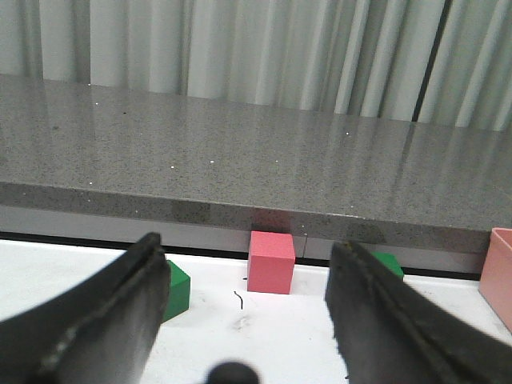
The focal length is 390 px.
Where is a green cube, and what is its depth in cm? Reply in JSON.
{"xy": [178, 300], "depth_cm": 47.8}
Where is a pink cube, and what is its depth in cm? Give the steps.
Position in the image: (270, 263)
Edge pixels: (268, 292), (274, 233)
Size in the image = √((274 − 268)² + (292 − 233)²) = 59 px
Actual size ≈ 8.3 cm
Depth = focal length × actual size ÷ size in the image = 390 × 8.3 ÷ 59 = 54.9 cm
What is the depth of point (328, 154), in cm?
82.0
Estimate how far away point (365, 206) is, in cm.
61.2
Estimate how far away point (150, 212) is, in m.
0.577
